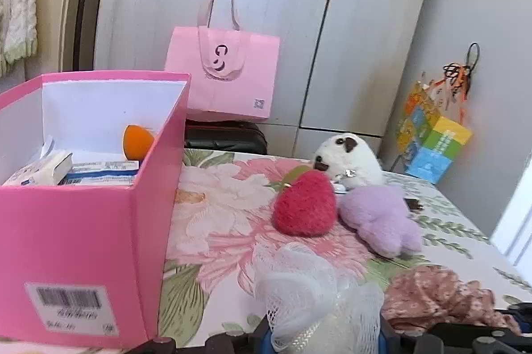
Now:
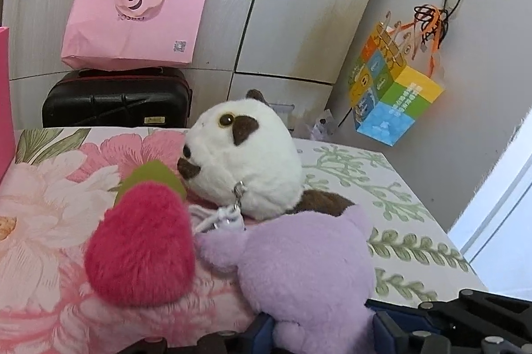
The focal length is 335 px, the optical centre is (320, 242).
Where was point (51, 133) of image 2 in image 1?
[205, 152]
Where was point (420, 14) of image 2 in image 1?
[448, 72]
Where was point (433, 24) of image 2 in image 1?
[459, 79]
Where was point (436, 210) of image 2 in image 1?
hidden
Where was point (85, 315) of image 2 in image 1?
[271, 238]
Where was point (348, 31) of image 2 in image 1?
[391, 90]
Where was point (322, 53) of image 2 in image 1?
[370, 110]
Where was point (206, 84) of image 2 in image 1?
[276, 138]
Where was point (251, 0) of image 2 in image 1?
[310, 65]
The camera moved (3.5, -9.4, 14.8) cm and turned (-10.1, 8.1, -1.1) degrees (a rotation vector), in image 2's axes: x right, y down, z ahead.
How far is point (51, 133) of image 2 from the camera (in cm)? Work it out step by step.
In image 1: (205, 152)
Lens distortion: too large to triangulate
Depth ≈ 21.2 cm
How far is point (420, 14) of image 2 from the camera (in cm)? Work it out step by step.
In image 1: (448, 72)
Lens distortion: too large to triangulate
Depth ≈ 60.4 cm
